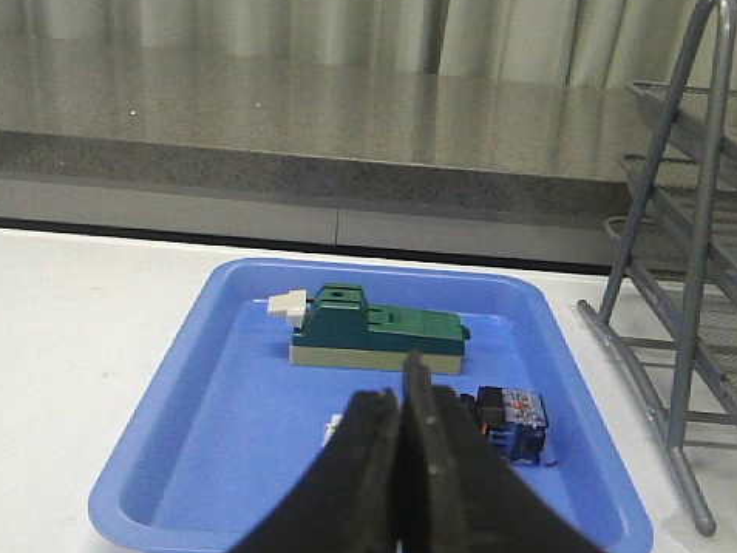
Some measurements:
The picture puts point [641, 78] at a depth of 51.1 inches.
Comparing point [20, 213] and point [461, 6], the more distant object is point [461, 6].
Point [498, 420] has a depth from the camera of 17.1 inches.
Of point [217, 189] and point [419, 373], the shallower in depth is point [419, 373].
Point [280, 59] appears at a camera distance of 51.3 inches.
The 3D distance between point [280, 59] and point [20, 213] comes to 26.4 inches.
